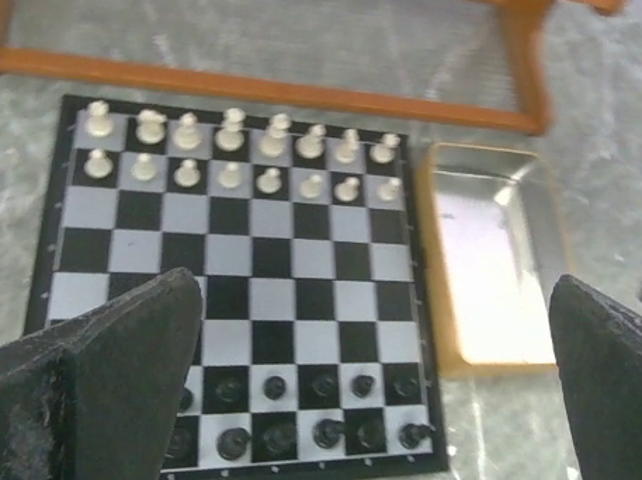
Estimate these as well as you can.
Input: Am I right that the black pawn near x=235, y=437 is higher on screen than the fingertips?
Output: No.
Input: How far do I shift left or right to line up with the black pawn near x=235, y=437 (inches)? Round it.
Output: Roughly 4 in to the left for the black pawn near x=235, y=437.
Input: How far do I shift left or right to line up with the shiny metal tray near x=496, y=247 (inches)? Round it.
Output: Roughly 4 in to the right for the shiny metal tray near x=496, y=247.
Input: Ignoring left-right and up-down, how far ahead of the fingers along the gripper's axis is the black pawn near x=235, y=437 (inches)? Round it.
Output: About 2 in, forward only.
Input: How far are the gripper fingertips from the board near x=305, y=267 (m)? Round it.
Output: Roughly 0.32 m.
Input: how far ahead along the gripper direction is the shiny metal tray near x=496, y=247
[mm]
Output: Approx. 240 mm.
